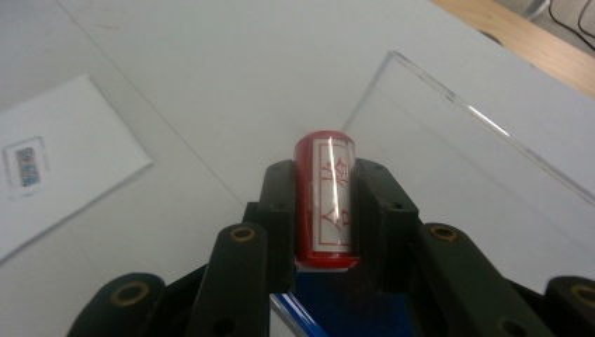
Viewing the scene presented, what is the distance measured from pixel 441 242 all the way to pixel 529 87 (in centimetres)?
29.5

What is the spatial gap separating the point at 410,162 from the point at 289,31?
6.58 inches

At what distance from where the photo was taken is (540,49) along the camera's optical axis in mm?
334

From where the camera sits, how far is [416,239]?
7.1 centimetres

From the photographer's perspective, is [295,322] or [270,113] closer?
[295,322]

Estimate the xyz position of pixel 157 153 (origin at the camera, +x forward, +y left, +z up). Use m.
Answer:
(0.220, 0.101, 0.010)

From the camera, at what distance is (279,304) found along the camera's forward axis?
168 mm

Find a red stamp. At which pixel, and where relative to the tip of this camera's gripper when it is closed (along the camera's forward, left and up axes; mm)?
[324, 204], offset (-21, 1, -4)

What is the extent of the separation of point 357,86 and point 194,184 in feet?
0.516

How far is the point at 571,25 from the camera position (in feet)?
4.628

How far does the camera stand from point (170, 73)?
256mm

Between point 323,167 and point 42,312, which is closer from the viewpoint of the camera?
point 323,167

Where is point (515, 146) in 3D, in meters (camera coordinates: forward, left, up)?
(0.248, -0.179, 0.017)

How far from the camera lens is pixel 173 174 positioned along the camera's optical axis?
0.701ft

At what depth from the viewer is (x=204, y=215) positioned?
20.2 centimetres

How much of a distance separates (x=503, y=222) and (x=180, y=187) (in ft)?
0.752

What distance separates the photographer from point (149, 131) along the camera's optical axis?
0.228 m
